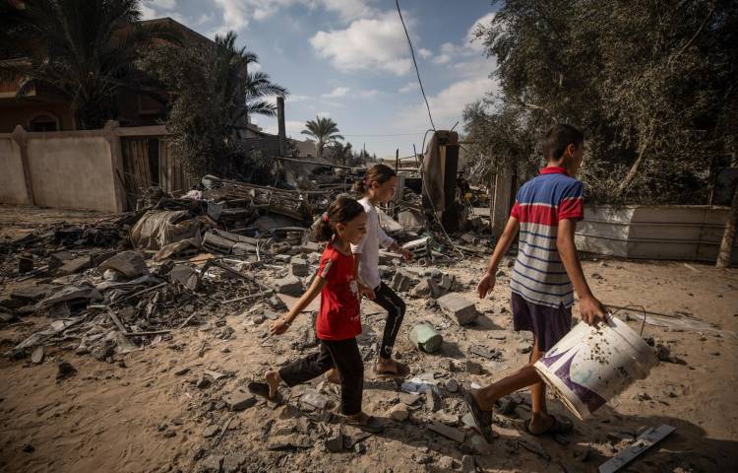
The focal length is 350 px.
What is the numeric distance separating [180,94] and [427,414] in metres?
13.2

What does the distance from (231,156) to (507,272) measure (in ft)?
36.8

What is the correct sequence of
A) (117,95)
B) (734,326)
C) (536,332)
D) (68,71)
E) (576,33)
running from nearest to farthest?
(536,332) → (734,326) → (576,33) → (68,71) → (117,95)

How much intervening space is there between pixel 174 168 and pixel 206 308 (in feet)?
30.1

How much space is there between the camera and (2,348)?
3.48 meters

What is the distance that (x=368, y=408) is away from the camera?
2557 millimetres

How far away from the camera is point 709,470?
2.04 m

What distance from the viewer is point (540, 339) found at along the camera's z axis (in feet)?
6.84

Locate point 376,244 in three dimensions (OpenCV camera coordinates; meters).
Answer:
(0.06, 0.07, 2.71)

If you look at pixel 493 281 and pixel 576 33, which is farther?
pixel 576 33

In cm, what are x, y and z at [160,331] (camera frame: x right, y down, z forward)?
(-227, 103, 376)

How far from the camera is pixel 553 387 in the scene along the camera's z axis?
5.86 feet

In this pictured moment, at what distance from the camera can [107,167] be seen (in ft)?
37.8

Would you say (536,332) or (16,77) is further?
(16,77)

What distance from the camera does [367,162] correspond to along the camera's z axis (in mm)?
31062

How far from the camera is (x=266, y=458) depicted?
2.11 m

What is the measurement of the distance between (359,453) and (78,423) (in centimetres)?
202

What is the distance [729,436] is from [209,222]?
8.36m

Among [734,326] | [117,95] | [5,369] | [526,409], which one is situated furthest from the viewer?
[117,95]

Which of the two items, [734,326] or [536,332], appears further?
[734,326]

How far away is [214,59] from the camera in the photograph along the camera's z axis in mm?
15078

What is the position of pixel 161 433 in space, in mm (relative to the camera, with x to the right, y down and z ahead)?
(-1394, 1321, 2324)

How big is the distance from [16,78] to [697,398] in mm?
23223
